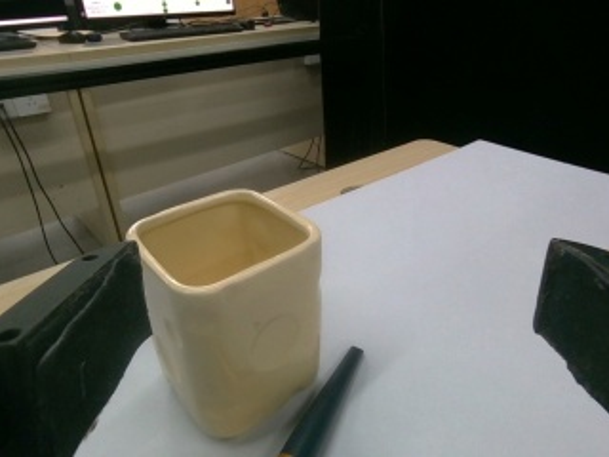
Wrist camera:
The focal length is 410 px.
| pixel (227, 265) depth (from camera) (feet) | 0.9 |
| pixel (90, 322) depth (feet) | 0.2 |
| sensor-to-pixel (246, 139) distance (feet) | 5.7 |
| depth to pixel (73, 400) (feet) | 0.2 |
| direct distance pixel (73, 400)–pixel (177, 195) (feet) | 5.6 |
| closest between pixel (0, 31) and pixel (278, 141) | pixel (0, 31) |
